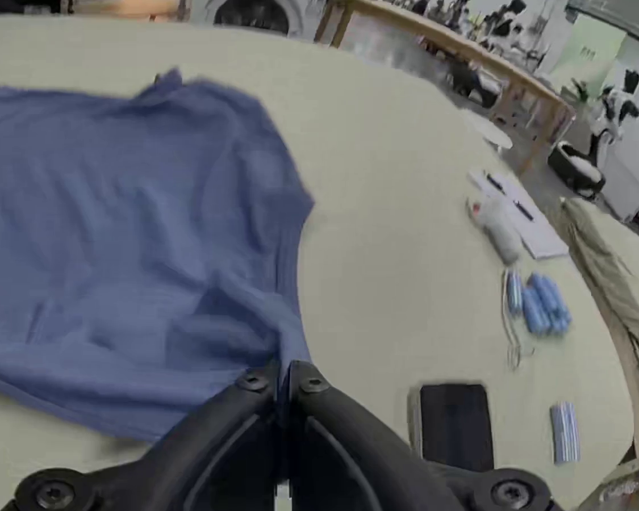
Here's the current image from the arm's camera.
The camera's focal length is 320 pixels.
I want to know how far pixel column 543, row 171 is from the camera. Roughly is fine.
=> ~2.87 metres
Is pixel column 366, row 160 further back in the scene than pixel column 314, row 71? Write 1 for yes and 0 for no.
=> 0
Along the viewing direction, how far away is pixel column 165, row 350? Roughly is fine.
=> ~0.20 metres
